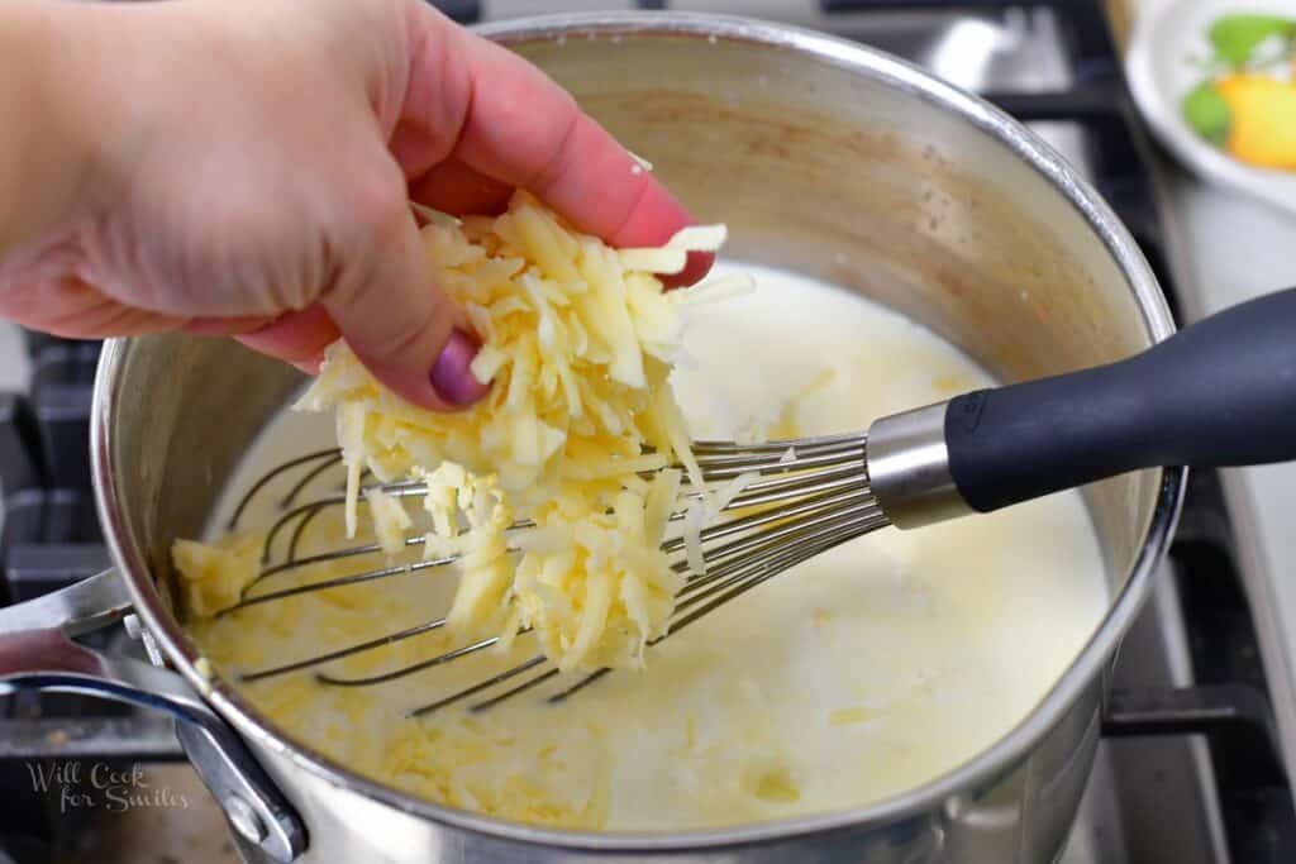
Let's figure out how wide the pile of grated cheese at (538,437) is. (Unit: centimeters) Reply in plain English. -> Somewhere near 8.0 cm.
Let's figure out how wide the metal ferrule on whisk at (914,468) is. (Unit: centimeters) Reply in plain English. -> Somewhere near 2.2 cm.
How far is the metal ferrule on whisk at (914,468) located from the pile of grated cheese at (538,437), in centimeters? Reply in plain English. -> About 7.5 cm.
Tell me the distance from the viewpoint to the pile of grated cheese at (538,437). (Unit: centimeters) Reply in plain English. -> The camera is 41.1 cm from the pile of grated cheese at (538,437).
